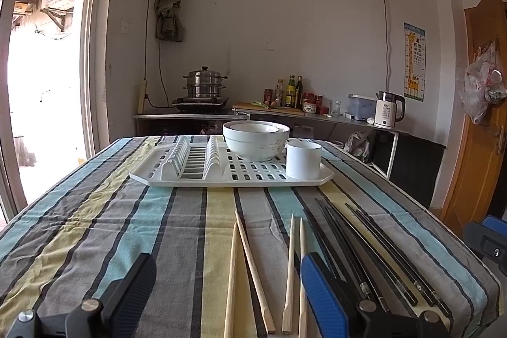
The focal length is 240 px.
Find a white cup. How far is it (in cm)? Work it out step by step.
Location: (304, 154)
Edge pixels: (286, 158), (320, 161)
Apparent size = sqrt((320 - 286)^2 + (161 - 158)^2) = 34 px
Real size ≈ 6.4 cm
Distance = focal length * real size / apparent size = 240 * 6.4 / 34 = 45.2 cm
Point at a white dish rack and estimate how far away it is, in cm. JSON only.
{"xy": [194, 165], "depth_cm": 50.5}
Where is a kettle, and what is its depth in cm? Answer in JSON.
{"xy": [387, 105], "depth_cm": 121.9}
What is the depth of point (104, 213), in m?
0.326
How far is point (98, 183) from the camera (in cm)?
42.5
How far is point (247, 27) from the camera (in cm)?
156.6
